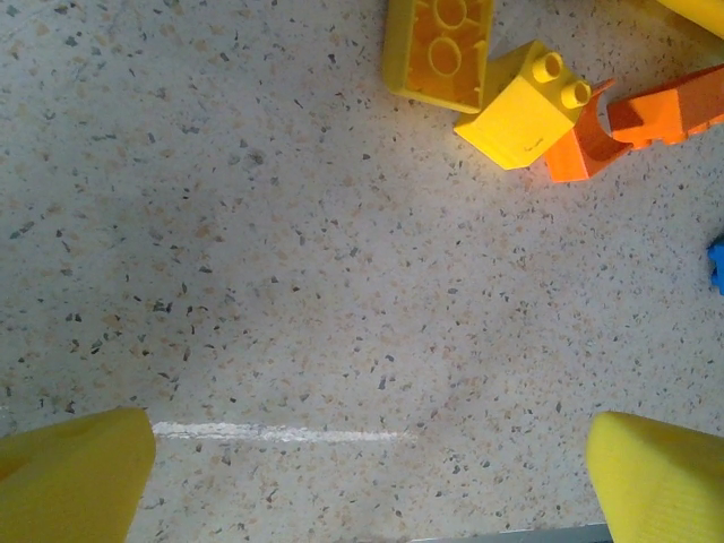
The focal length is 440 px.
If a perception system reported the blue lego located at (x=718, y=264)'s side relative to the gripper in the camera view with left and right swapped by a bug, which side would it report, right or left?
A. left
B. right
A. left
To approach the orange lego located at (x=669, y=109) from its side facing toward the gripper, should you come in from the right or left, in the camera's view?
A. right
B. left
B. left
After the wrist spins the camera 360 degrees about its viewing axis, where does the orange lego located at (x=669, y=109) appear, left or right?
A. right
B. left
A. right
